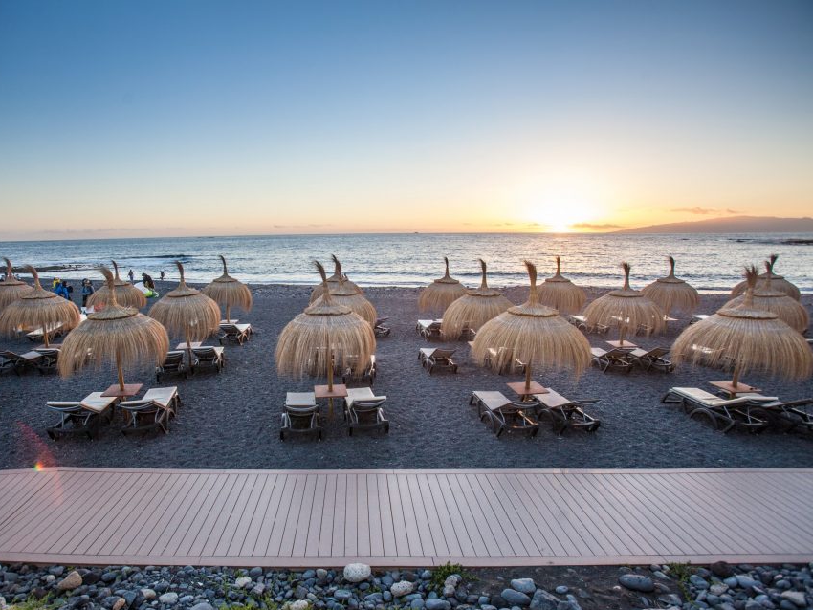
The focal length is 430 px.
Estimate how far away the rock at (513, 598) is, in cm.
392.4
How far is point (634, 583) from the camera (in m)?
4.09
